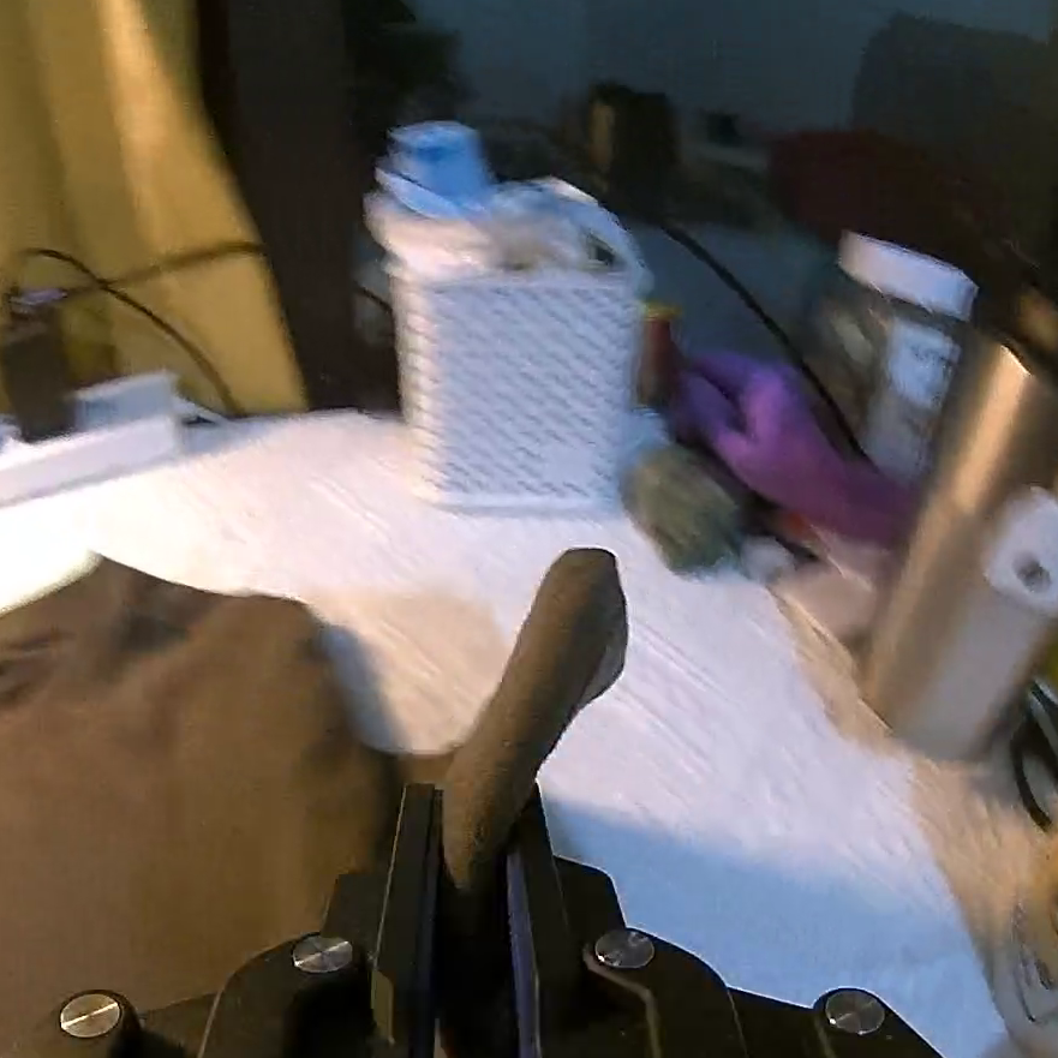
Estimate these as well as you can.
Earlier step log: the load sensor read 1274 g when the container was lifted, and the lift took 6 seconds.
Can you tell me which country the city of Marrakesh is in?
Marrakesh is in Morocco.

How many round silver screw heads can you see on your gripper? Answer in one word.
Four

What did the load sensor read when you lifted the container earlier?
1274 g

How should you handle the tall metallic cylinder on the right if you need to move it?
Grip it firmly around its middle and keep it upright, since it may contain liquid.

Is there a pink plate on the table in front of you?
No, there is no pink plate in view.

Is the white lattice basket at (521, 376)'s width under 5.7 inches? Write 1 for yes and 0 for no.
1

